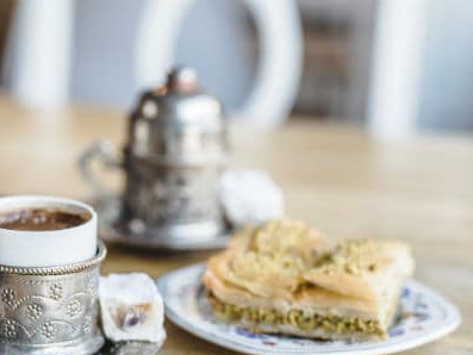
Q1. Measure the white porcelain cup at pixel <30, 238> to the white ceramic plate at pixel <403, 335>, straight line.
A1. Approx. 21.7 cm

